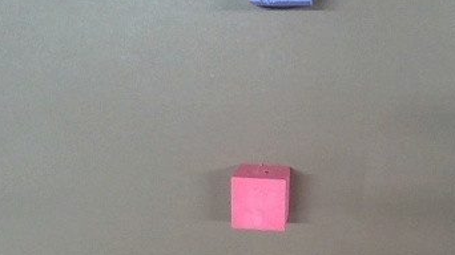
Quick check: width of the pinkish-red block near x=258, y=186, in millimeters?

Around 61 mm across.

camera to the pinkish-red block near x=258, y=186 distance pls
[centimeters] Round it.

I'd say 56 cm.

